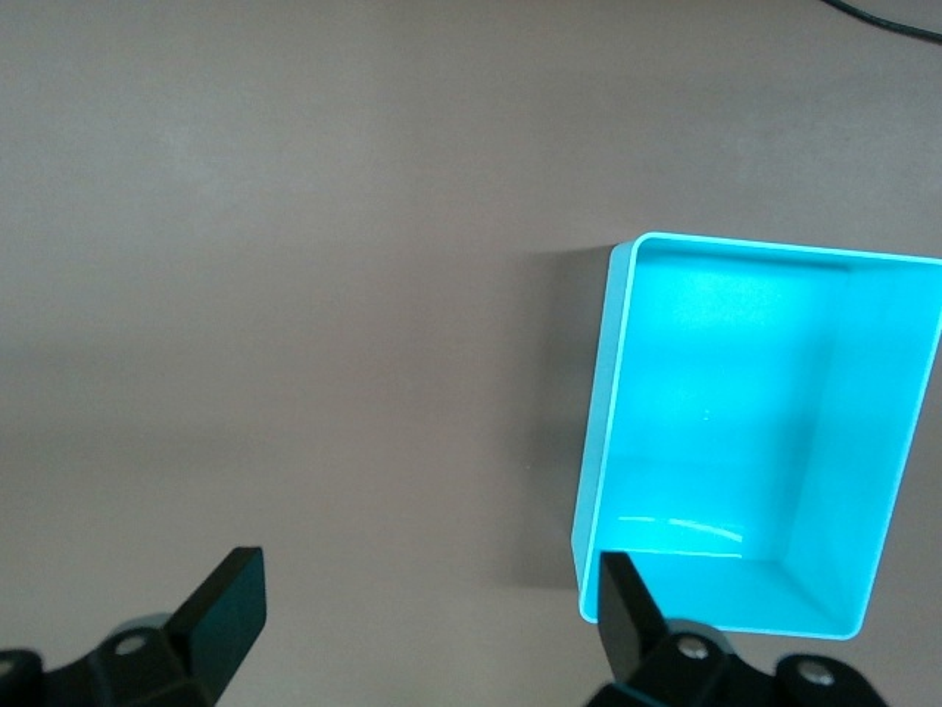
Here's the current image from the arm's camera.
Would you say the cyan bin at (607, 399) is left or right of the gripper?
right
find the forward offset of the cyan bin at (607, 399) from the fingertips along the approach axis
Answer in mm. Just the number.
282
